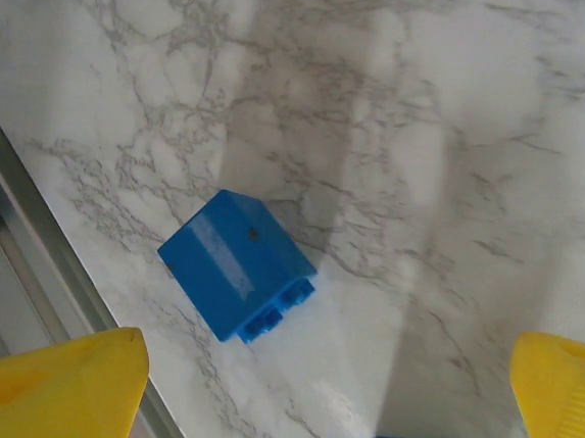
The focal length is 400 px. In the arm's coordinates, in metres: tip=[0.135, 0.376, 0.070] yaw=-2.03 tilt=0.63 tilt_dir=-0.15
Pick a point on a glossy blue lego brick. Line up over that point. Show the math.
Glossy blue lego brick: pixel (232, 258)
Going straight down, the gripper lands at: (363, 319)
Offset right in the image ≈ -0.037 m
Offset up in the image ≈ 0.021 m
Image right, in the arm's axes = (cos(yaw), sin(yaw)) = (cos(-2.03), sin(-2.03)) = (-0.443, -0.896)
Image up, in the arm's axes = (-sin(yaw), cos(yaw)) = (0.896, -0.443)
Move = offset right · image right + offset up · image up = -0.037 · (-0.443, -0.896) + 0.021 · (0.896, -0.443) = (0.035, 0.024) m
Goal = tip + move = (0.135, 0.376) + (0.035, 0.024) = (0.170, 0.400) m
Length of the move = √(0.035² + 0.024²) = 0.042 m
Lined up already (within 0.02 m)? 0.042 ≥ 0.02, so no
